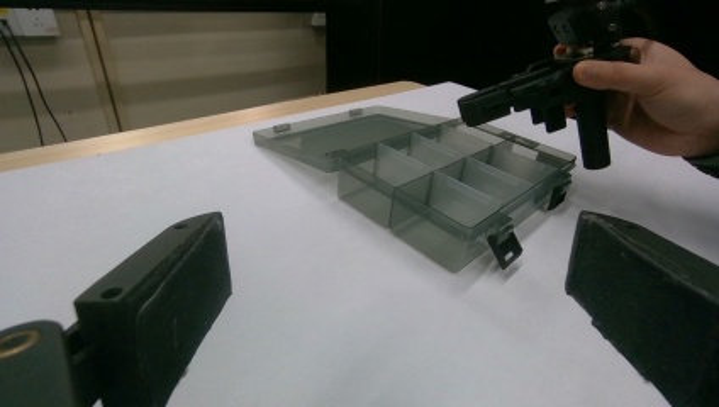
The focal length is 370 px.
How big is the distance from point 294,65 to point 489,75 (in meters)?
1.05

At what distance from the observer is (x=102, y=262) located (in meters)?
0.23

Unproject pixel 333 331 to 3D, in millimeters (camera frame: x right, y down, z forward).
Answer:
(-15, 72, 207)

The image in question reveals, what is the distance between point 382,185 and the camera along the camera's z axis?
0.27 m

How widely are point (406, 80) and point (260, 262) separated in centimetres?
138.5

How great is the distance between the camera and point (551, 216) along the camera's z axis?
0.33 metres

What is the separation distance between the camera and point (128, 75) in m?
1.31

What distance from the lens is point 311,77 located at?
1981mm

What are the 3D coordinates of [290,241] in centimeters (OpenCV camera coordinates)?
(-5.0, 2.7, 27.0)

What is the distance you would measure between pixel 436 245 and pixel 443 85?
1.680 feet

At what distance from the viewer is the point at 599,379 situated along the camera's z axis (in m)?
0.20

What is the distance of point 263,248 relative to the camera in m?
0.26

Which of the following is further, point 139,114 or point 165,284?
point 139,114

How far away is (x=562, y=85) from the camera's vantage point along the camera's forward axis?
1.022 ft

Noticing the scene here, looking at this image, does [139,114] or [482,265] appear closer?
[482,265]

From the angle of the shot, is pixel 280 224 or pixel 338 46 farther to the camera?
pixel 338 46

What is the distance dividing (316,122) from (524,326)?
1.104 ft

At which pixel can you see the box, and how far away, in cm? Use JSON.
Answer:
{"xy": [440, 182], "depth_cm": 29.1}
